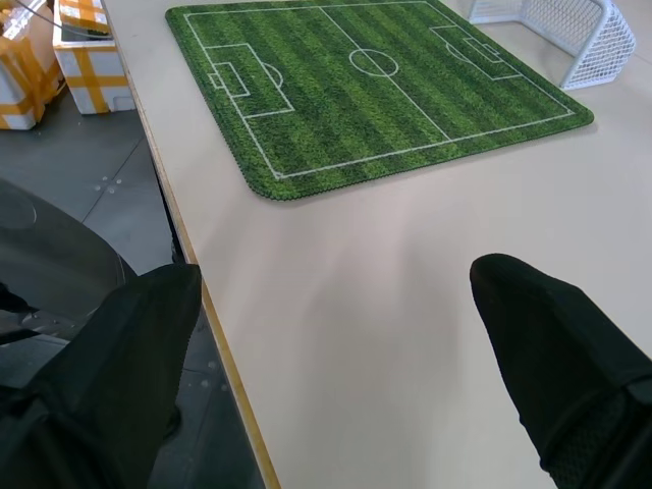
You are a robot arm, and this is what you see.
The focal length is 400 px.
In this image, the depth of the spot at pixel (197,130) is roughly 0.209m.
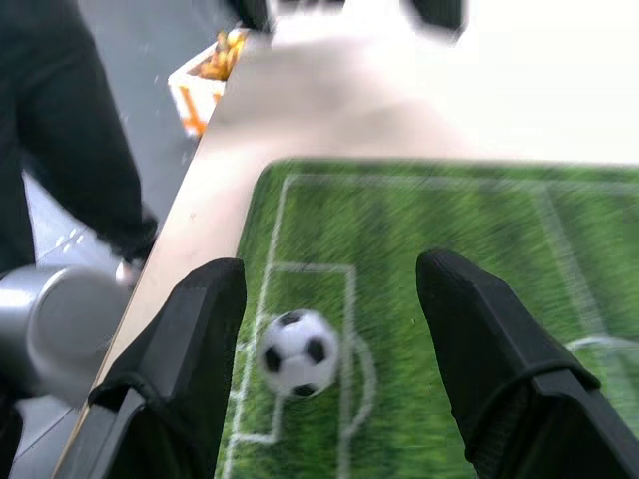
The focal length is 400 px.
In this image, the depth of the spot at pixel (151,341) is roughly 0.064m.
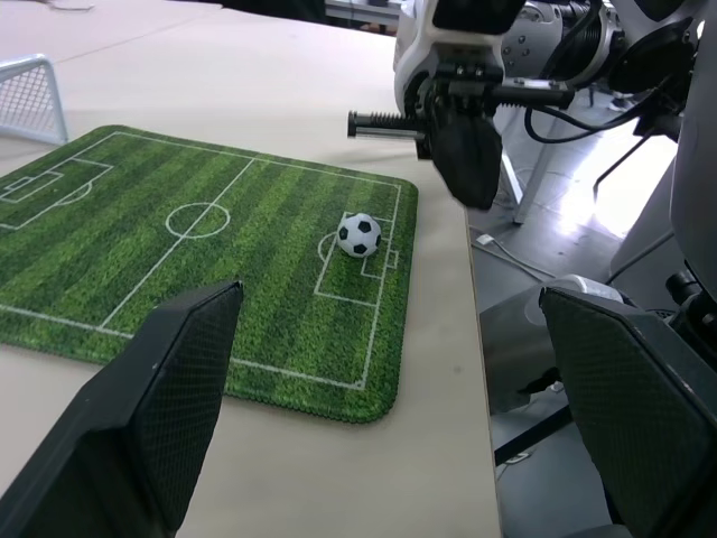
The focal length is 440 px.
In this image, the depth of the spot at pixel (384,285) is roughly 0.213m.
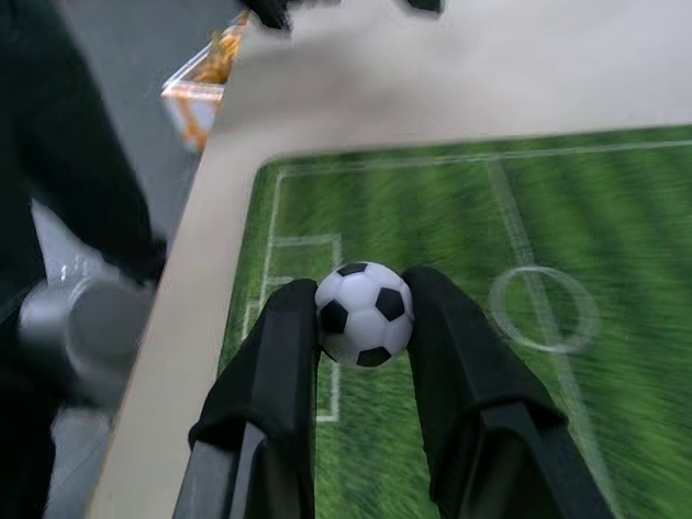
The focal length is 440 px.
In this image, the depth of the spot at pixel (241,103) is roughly 0.271m.
